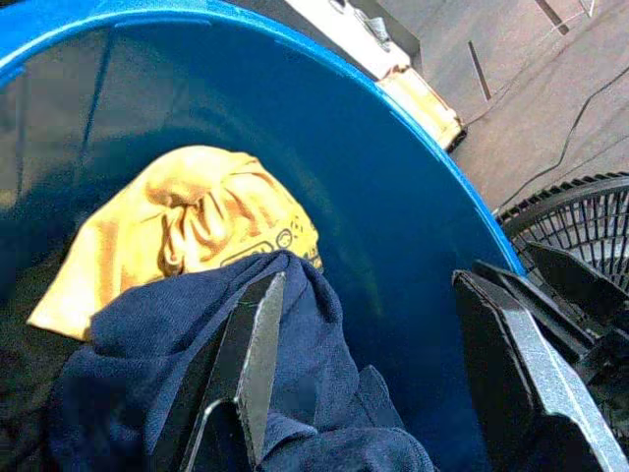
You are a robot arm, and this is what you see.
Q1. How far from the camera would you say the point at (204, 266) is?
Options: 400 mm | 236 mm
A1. 236 mm

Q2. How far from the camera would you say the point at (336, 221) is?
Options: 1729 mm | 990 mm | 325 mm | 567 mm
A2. 325 mm

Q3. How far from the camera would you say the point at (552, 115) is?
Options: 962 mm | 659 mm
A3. 962 mm

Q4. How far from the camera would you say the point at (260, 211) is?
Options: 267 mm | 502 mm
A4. 267 mm

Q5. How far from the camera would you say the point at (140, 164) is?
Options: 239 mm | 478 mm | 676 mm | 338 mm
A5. 239 mm

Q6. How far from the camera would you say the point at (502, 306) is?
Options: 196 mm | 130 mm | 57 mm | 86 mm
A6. 86 mm

